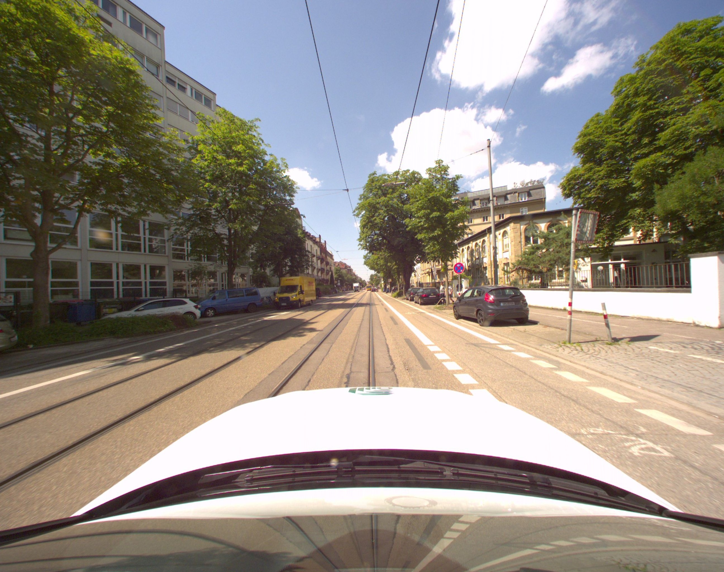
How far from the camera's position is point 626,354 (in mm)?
5439

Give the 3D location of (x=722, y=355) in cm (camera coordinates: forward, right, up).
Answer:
(489, 641, -126)

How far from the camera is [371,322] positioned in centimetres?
1190

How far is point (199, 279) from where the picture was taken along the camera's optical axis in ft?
88.5

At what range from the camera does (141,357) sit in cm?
677

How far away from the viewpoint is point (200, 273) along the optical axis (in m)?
27.5

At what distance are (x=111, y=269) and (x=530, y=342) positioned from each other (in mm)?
27651

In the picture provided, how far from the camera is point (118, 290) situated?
68.9 feet

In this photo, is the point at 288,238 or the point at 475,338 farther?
the point at 288,238

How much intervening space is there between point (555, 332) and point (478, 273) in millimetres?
31827

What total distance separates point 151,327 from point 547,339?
47.2 ft

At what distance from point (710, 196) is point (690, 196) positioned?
9.50 feet

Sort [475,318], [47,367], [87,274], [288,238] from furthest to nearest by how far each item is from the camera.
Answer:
[288,238], [87,274], [475,318], [47,367]

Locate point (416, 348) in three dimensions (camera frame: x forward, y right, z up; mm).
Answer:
(6529, 1203, -1516)

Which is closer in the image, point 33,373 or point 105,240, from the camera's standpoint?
point 33,373

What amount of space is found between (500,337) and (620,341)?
8.63ft

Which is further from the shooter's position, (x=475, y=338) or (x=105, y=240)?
(x=105, y=240)

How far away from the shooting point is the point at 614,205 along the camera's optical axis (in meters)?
20.3

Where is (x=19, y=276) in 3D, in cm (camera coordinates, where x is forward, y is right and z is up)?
(1986, -2550, 59)

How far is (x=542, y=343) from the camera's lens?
6.74 metres

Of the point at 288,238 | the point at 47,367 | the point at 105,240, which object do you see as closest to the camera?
the point at 47,367

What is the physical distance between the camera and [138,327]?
35.9ft

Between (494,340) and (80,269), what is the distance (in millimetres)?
26685
